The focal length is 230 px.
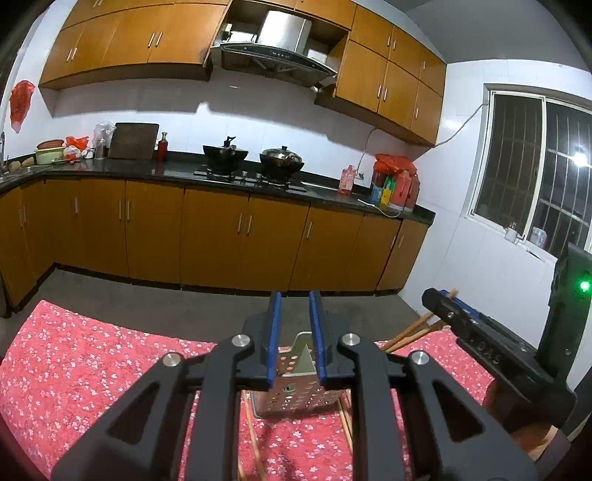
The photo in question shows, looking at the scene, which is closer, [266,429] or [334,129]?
[266,429]

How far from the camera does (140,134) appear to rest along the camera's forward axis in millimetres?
1303

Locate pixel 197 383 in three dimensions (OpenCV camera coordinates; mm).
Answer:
(-35, 51, 64)

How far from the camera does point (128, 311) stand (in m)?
1.034

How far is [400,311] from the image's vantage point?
5.780ft

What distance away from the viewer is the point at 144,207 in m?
1.089

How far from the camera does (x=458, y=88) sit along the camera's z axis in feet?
4.333

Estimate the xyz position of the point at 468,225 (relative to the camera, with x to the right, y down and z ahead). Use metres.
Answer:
(1.351, -0.124, 1.395)

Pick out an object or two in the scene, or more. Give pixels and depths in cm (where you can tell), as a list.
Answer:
- floor [148,300]: 119.1 cm
- black countertop [178,172]: 119.7 cm
- red floral cloth [93,355]
- gas hob [252,181]: 132.4 cm
- steel range hood [278,48]: 101.3 cm

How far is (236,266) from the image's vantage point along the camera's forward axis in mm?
1422

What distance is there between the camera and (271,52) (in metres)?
1.035

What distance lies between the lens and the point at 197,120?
145.1 centimetres

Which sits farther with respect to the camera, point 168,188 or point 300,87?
point 300,87

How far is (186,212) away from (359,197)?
4.397ft

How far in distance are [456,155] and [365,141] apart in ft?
2.838

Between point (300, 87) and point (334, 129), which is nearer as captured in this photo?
point (300, 87)

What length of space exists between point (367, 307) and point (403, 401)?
1.814 meters

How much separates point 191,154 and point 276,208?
86.3cm
